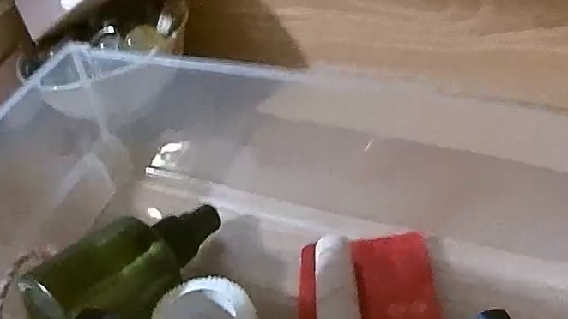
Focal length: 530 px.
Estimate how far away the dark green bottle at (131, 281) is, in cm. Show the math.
Real span ≈ 3.7 cm
Edge pixels: (99, 228), (151, 312)
Span in pixels = √((151 − 99)² + (312 − 228)²) = 99 px
Depth = focal length × real span ÷ span in pixels = 530 × 3.7 ÷ 99 = 19.8 cm
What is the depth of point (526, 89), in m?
0.28
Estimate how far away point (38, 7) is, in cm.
26.6
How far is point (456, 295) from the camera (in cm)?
21.0
